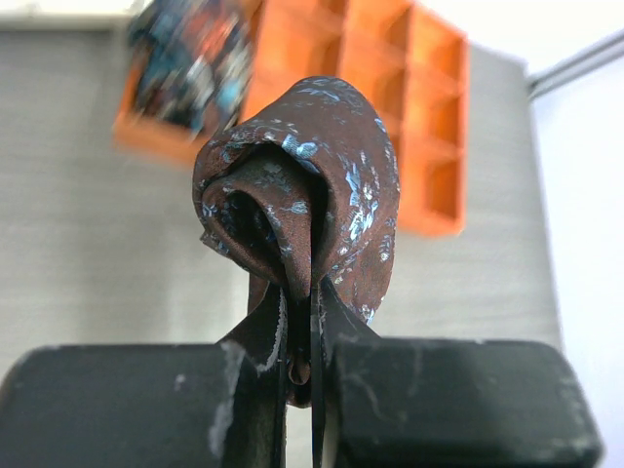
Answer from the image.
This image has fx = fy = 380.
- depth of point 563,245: 59.2 cm
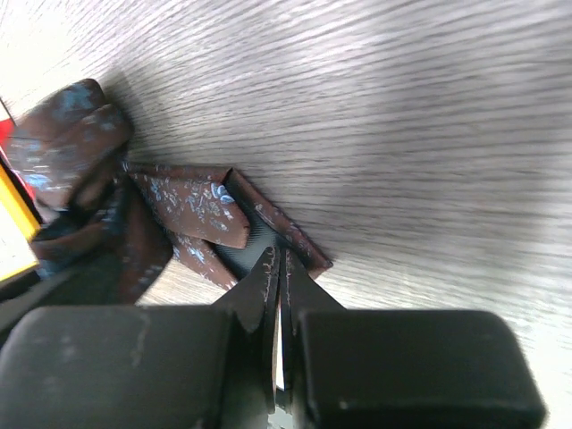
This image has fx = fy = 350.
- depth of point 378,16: 8.3 cm
